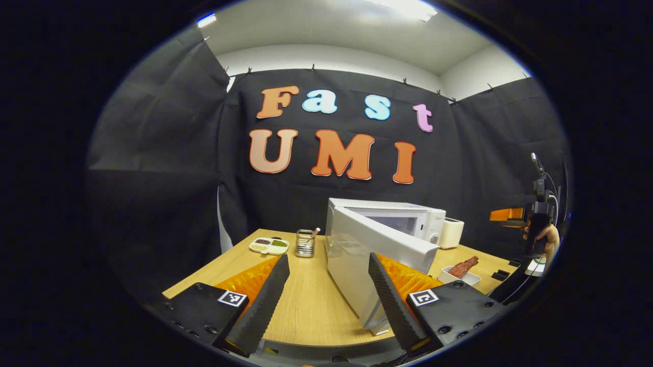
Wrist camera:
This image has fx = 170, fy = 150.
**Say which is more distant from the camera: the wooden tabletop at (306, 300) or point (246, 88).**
Point (246, 88)

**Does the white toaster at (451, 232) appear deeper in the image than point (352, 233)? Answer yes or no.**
Yes

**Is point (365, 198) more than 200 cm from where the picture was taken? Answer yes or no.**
No

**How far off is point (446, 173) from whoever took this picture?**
97.8 cm

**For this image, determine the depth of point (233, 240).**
98.1 cm

